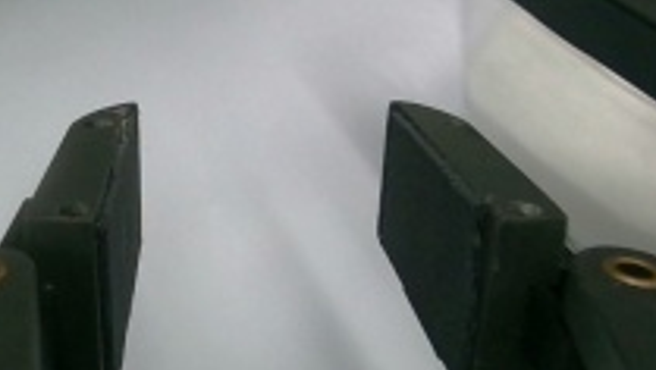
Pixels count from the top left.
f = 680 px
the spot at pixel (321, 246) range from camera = 0.180 meters
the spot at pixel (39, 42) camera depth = 0.239 meters
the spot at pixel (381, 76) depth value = 0.204 meters
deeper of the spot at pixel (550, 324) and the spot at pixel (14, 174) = The spot at pixel (14, 174)
